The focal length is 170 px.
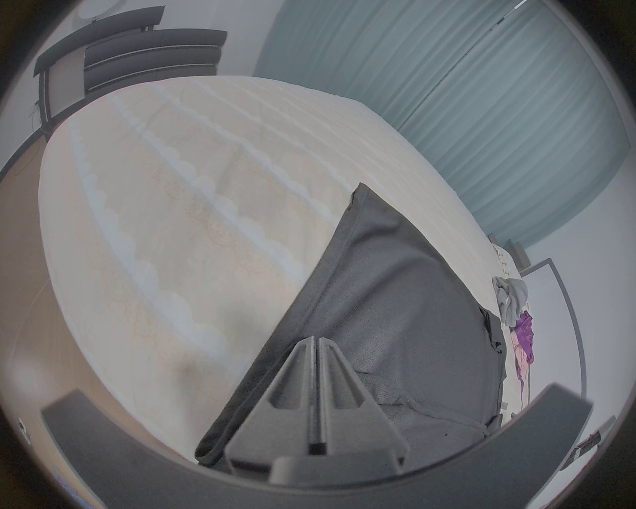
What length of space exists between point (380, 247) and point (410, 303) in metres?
0.072

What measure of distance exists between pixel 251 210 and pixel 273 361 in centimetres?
11.4

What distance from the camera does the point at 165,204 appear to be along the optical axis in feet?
0.330

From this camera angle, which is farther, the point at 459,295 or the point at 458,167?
the point at 458,167

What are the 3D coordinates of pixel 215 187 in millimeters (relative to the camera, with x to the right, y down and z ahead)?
(-86, -57, 128)

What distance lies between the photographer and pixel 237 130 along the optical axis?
0.178 meters

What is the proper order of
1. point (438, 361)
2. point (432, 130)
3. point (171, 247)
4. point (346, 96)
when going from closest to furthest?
point (171, 247) < point (438, 361) < point (432, 130) < point (346, 96)

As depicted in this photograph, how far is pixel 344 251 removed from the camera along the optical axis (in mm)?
160

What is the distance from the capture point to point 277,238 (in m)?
0.137

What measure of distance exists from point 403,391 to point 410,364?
2.8 cm

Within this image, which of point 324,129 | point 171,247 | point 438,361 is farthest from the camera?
point 324,129

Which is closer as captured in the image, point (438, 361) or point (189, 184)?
point (189, 184)

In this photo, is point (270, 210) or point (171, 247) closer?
point (171, 247)

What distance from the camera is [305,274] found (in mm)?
135

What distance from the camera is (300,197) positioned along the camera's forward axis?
0.561ft

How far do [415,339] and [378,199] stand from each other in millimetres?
178

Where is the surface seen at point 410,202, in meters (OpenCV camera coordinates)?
(0.192, -0.107, 0.320)

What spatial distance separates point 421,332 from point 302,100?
54.4cm

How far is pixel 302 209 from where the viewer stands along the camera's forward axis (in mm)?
165

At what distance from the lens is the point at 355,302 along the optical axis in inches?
5.45

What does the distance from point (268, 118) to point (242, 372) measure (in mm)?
325

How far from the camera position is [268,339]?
10.0cm

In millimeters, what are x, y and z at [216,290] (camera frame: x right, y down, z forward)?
(-64, 22, 98)
